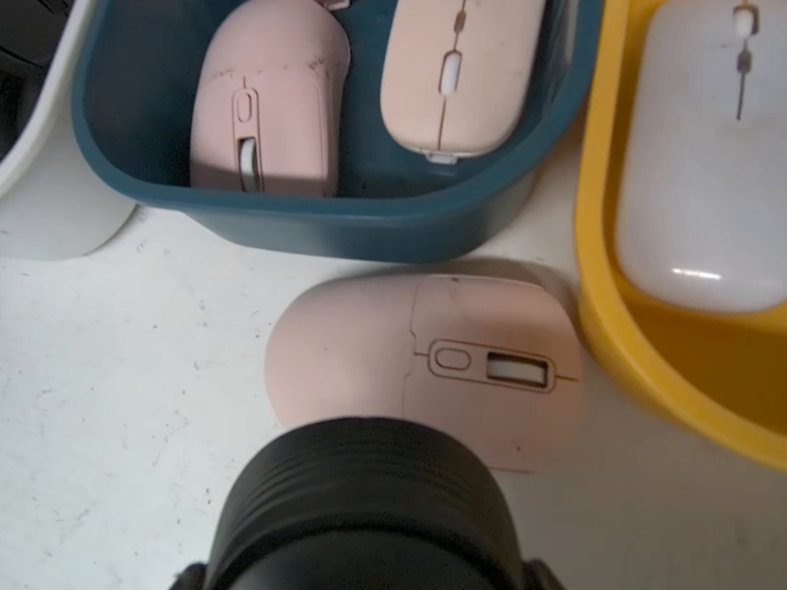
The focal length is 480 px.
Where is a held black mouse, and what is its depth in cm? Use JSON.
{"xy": [363, 482], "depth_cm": 7.7}
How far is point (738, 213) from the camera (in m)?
0.14
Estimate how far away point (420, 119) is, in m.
0.18
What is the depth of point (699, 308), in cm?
15.2
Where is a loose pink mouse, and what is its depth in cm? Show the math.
Pixel: (426, 365)
Edge pixels: (273, 329), (582, 390)
Size in the image = √((582 - 273)² + (390 - 329)²) = 315 px
Real size ≈ 10.1 cm
Distance = focal length × real size / size in the image = 480 × 10.1 / 315 = 15.4 cm
